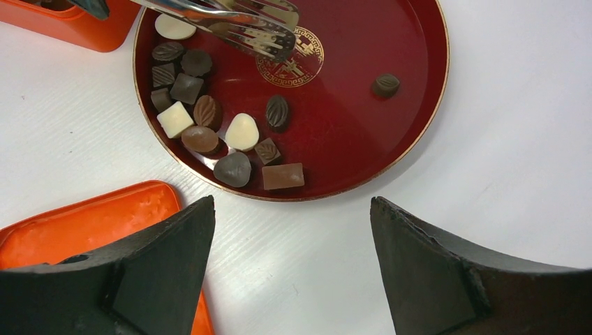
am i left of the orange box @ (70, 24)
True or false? False
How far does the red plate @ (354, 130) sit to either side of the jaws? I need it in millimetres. 59mm to the right
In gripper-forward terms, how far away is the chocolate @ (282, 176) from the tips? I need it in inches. 3.2in
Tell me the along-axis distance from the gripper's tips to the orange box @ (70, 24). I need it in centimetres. 19.9cm
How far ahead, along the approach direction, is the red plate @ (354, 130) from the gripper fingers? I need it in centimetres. 13.0cm
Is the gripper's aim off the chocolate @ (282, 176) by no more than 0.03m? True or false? False
